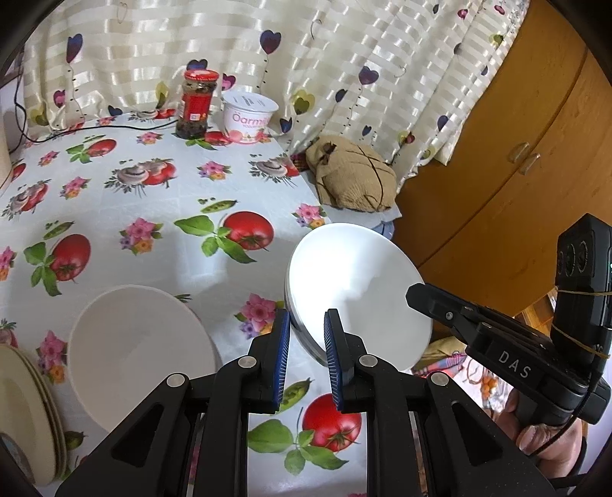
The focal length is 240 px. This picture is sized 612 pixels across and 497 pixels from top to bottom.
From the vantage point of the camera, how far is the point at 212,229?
280 millimetres

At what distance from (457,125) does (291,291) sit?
88.6 centimetres

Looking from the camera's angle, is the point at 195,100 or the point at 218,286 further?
the point at 195,100

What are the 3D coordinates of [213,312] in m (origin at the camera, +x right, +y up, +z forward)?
(-0.092, -0.057, 0.222)

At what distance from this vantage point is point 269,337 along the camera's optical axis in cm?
9.7

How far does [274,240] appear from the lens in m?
0.308

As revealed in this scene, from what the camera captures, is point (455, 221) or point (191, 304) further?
point (455, 221)

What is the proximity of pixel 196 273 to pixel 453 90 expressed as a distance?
867mm

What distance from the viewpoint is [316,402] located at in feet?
0.673

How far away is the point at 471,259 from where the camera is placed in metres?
0.724

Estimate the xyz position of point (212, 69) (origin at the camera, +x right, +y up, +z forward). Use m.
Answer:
(-0.198, 0.404, 0.356)

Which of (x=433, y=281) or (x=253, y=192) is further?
(x=433, y=281)

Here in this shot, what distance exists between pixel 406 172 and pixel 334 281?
78.0cm

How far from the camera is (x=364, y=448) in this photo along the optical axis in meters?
0.186

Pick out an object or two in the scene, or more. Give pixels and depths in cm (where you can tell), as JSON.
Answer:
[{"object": "red-labelled jar", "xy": [197, 103], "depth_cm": 32.1}, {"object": "yogurt tub", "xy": [249, 115], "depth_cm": 36.9}, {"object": "wooden cabinet", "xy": [516, 153]}, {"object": "white plate", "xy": [356, 283], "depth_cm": 18.3}, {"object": "flowered tablecloth", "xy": [161, 214], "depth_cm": 26.1}, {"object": "white bowl", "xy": [142, 344]}]

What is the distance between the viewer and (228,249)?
0.893 feet

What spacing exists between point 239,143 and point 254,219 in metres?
0.214

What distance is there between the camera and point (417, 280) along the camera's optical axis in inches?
6.70
